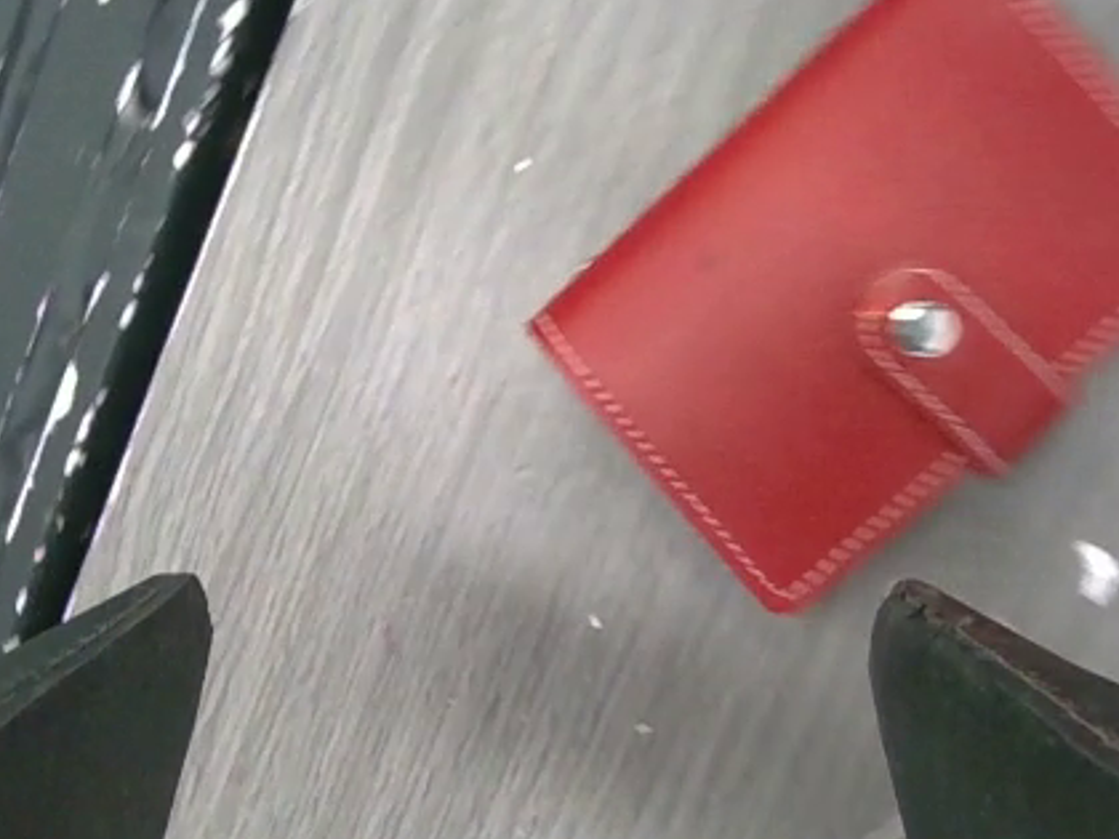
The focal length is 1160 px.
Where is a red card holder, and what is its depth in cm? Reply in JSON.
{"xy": [835, 331], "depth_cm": 20.1}
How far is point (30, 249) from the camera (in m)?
0.248
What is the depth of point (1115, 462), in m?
0.217
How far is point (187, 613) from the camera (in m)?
0.146
